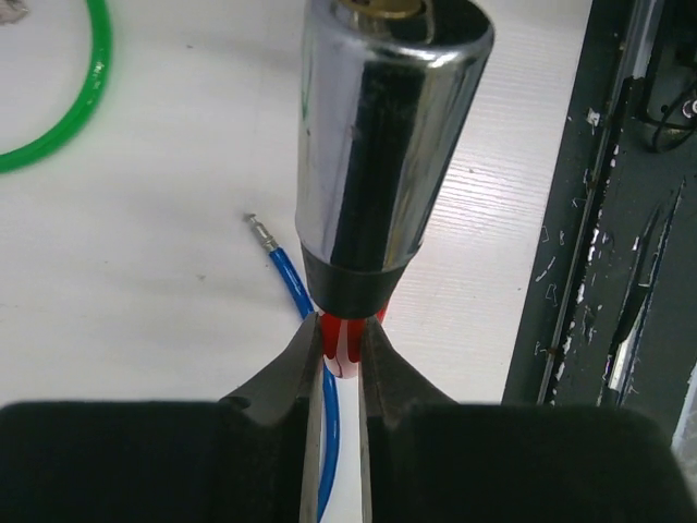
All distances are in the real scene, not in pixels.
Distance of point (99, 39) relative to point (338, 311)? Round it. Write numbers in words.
thirty-one centimetres
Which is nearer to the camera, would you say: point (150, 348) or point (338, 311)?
point (338, 311)
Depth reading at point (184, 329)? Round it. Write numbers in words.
thirty-four centimetres
